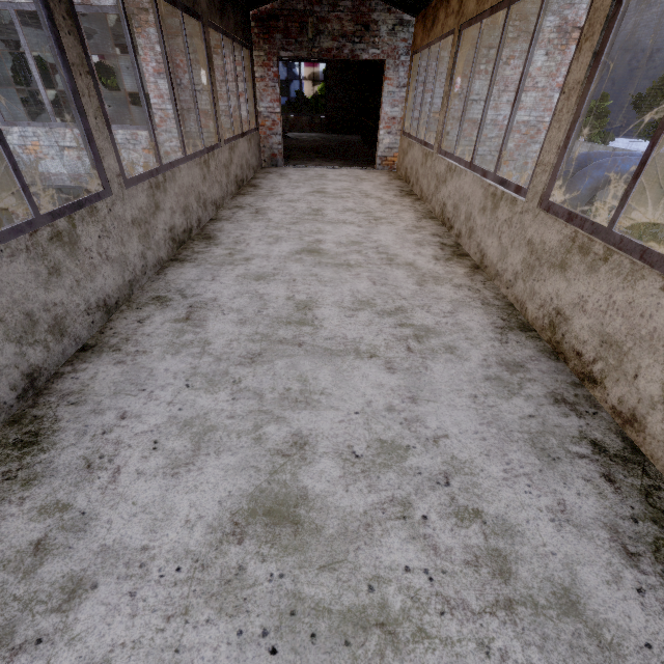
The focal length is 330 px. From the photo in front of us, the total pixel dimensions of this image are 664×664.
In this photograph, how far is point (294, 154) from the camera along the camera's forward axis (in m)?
10.5

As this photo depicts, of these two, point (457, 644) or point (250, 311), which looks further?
point (250, 311)

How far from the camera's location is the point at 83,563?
1.28 m

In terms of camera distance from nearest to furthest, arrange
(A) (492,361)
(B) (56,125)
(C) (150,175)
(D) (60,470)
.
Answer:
(D) (60,470) < (A) (492,361) < (C) (150,175) < (B) (56,125)

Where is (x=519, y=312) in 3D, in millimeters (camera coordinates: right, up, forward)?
(1639, 168, 2906)

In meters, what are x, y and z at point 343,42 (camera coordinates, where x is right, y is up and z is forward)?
(0.26, 6.23, 7.13)

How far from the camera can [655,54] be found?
7788cm

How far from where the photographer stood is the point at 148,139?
8.18 metres

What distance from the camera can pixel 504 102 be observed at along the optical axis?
25.4 feet

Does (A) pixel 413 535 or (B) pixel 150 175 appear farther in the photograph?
(B) pixel 150 175

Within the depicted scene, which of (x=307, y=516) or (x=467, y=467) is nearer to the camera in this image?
(x=307, y=516)

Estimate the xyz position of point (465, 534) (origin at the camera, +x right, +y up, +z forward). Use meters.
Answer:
(0.56, -0.86, 1.40)

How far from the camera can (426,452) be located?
5.65 ft

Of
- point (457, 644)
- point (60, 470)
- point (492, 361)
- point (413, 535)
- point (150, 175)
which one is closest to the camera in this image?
point (457, 644)

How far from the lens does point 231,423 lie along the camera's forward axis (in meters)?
1.84

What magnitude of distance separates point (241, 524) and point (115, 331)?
186 centimetres

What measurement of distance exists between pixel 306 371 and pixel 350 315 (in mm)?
777

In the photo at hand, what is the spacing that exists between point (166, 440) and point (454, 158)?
4851 mm

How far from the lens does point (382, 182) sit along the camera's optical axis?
7.36 m

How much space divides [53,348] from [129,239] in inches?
47.2

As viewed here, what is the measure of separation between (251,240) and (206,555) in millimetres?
3553

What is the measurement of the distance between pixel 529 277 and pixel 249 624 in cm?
294

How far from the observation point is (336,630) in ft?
3.73
